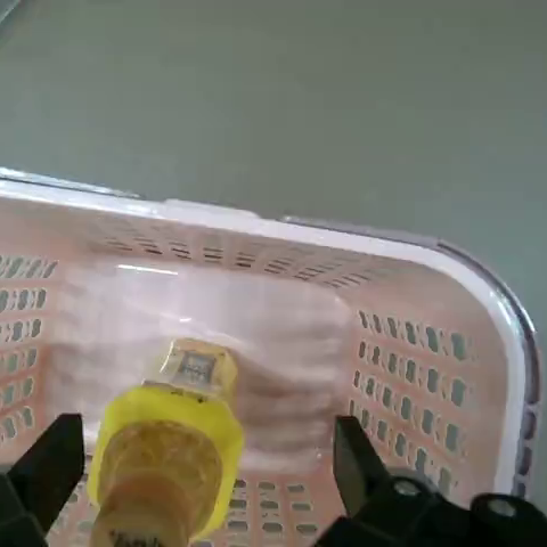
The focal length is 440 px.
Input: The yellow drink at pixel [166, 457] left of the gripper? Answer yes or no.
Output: Yes.
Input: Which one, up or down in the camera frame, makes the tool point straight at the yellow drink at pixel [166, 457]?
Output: down
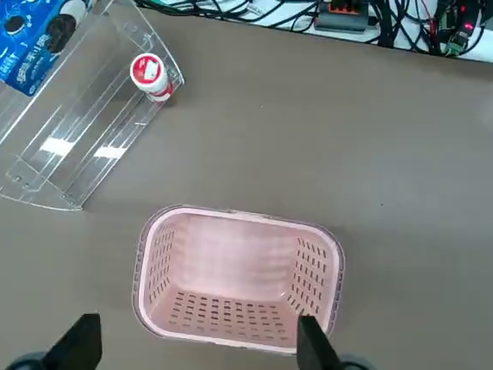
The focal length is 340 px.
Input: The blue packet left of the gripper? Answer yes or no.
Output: Yes.
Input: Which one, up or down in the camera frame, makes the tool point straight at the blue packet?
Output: up
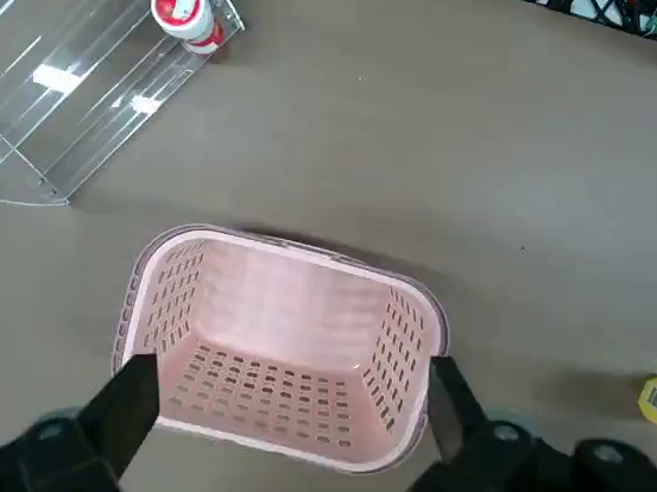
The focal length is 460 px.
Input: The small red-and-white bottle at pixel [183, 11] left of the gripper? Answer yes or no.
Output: Yes.
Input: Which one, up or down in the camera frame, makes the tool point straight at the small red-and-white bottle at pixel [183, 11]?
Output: up
